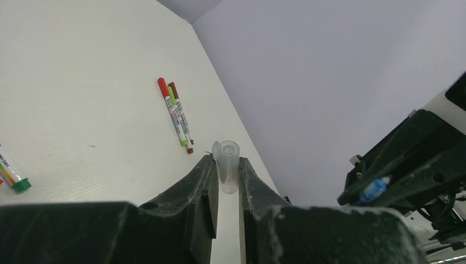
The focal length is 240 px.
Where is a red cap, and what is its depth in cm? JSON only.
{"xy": [160, 81], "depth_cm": 45.0}
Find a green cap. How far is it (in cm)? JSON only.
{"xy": [21, 185], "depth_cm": 18.5}
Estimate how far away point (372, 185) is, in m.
0.200
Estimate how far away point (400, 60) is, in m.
0.700
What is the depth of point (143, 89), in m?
0.401
